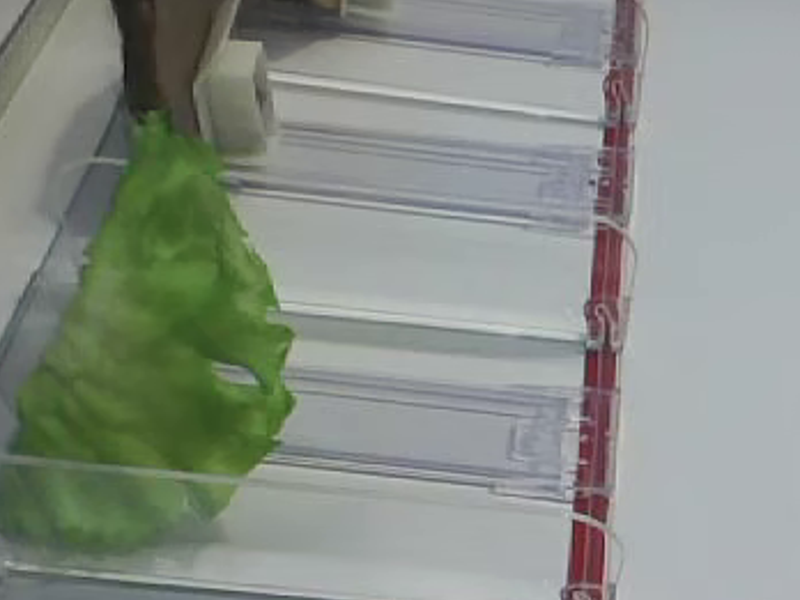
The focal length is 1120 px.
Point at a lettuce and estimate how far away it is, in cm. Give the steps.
Pixel: (150, 378)
Edge pixels: (62, 315), (290, 414)
Apparent size = sqrt((290 - 62)**2 + (414 - 315)**2) = 249 px
Actual size ~ 6.4 cm
Distance from the camera = focal length * actual size / apparent size = 1120 * 6.4 / 249 = 28.8 cm
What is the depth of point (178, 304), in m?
0.281
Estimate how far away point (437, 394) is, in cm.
35.9
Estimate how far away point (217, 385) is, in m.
0.287
